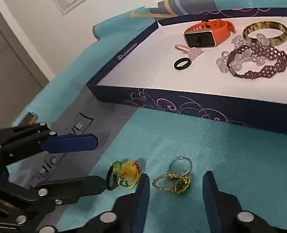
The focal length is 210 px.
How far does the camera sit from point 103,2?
1.767 feet

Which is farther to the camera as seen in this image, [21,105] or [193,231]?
[21,105]

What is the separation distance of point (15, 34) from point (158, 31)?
1307mm

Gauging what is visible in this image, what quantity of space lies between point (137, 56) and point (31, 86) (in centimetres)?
129.8

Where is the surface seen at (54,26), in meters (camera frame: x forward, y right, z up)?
(0.844, -0.432, 0.425)

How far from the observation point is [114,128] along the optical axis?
0.753ft

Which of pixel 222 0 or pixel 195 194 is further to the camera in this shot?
pixel 222 0

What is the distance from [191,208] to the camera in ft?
0.404

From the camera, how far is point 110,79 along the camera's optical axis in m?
0.301

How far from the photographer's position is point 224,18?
0.265m

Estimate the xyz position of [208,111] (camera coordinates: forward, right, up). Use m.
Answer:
(0.161, 0.052, 0.004)

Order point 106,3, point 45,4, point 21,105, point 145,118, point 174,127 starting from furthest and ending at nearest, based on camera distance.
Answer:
point 21,105 > point 45,4 > point 106,3 > point 145,118 > point 174,127

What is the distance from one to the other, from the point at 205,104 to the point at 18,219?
0.162 meters

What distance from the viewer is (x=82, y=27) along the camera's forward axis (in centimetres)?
71.1

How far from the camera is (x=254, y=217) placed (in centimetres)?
6.6

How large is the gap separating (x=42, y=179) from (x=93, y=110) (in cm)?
11.8

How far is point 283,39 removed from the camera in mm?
187

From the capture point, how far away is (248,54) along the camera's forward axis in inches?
7.26

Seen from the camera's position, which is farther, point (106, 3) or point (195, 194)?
point (106, 3)

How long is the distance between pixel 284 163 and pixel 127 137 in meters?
0.147

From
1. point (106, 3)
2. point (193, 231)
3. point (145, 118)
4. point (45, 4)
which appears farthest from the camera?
point (45, 4)

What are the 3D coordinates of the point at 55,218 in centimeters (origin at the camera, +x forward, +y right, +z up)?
(17.7, -9.3, -10.1)

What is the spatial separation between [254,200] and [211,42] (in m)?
0.204
